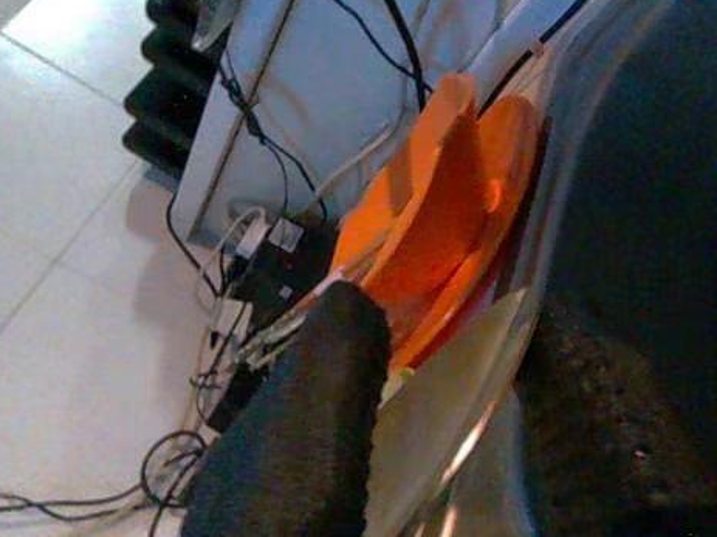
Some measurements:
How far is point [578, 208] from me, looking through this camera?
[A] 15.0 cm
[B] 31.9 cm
[B] 31.9 cm
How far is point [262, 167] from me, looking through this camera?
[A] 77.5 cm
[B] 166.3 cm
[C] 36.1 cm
[A] 77.5 cm
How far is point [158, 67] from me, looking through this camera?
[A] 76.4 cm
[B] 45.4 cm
[A] 76.4 cm
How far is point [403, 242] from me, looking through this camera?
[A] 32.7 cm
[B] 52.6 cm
[A] 32.7 cm
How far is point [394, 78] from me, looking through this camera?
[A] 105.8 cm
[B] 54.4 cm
[B] 54.4 cm
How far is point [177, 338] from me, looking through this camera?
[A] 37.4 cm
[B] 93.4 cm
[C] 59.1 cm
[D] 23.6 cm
[B] 93.4 cm
